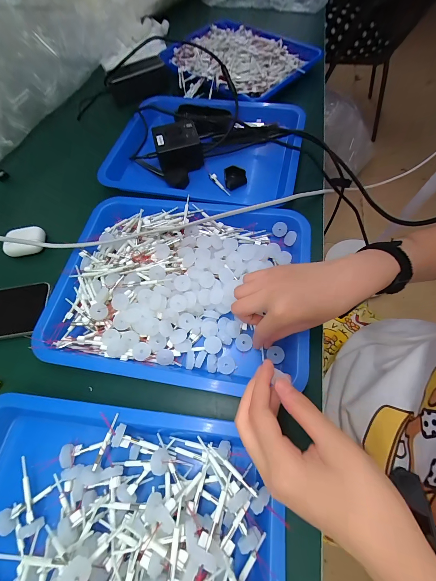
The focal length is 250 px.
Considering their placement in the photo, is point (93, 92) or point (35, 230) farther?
point (93, 92)

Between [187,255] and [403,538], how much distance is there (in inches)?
11.95

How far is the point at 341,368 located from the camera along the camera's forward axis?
452mm

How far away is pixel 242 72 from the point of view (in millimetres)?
522

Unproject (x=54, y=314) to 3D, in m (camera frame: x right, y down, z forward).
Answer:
(-0.213, 0.032, 0.323)

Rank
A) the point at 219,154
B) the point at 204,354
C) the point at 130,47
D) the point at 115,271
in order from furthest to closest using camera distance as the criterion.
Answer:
the point at 130,47 → the point at 219,154 → the point at 115,271 → the point at 204,354

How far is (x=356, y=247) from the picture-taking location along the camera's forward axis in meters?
1.272

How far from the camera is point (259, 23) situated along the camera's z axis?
92.2cm

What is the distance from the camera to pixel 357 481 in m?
0.152

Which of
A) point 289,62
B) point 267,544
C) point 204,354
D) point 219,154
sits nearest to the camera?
point 267,544

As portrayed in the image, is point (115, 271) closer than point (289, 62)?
Yes

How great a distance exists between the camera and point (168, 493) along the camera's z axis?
0.235 m

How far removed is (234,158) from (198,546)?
54.0 centimetres

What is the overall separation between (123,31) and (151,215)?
23.42 inches

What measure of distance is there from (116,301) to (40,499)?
0.214 metres

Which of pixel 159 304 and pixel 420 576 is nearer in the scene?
pixel 420 576

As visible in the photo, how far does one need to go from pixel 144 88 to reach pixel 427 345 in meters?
0.715

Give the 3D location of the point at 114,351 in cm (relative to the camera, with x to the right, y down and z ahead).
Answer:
(-12.4, 7.3, 29.6)

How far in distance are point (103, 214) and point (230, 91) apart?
0.335 metres

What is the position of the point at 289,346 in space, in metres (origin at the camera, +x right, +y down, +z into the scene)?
(0.086, 0.068, 0.301)

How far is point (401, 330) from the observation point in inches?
16.96

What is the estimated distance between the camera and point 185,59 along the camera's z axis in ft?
1.828

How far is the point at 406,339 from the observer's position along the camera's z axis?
0.407m
